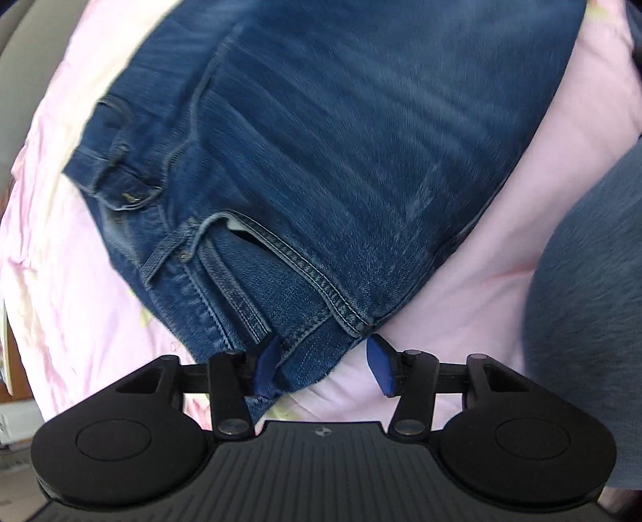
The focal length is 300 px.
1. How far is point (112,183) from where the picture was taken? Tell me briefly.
Point (112,183) has a depth from the camera of 203 mm.
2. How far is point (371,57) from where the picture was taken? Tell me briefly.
Point (371,57) has a depth from the camera of 144 mm.
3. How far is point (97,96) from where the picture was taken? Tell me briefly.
Point (97,96) has a depth from the camera of 254 mm.
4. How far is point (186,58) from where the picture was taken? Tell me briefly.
Point (186,58) has a depth from the camera of 208 mm.
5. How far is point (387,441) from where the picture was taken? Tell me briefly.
Point (387,441) has a depth from the camera of 56 mm.
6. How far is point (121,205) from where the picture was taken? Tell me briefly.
Point (121,205) has a depth from the camera of 193 mm.
